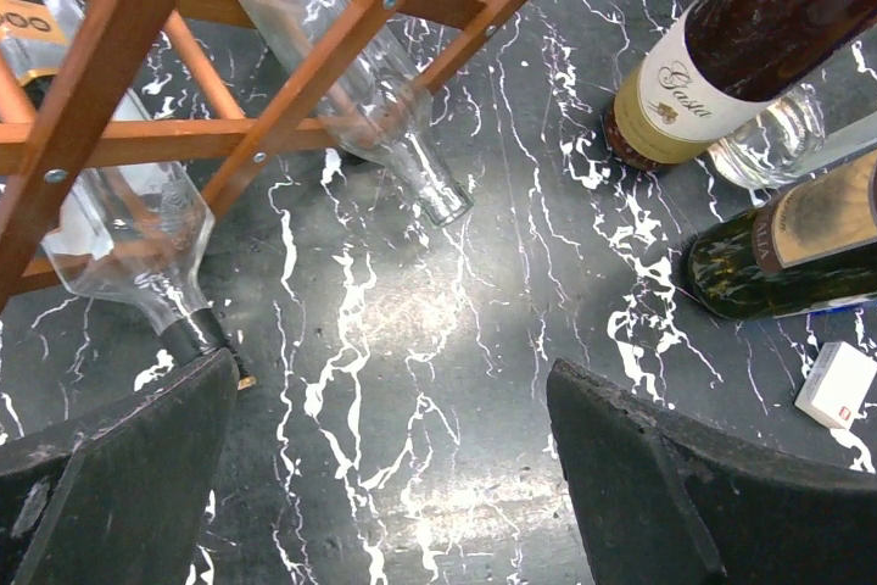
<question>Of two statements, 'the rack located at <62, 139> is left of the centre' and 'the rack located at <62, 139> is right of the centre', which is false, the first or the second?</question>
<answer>The second</answer>
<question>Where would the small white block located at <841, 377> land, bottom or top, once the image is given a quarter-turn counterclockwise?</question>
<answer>Top</answer>
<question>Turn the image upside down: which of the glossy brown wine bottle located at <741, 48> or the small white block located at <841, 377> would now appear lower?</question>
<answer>The glossy brown wine bottle</answer>
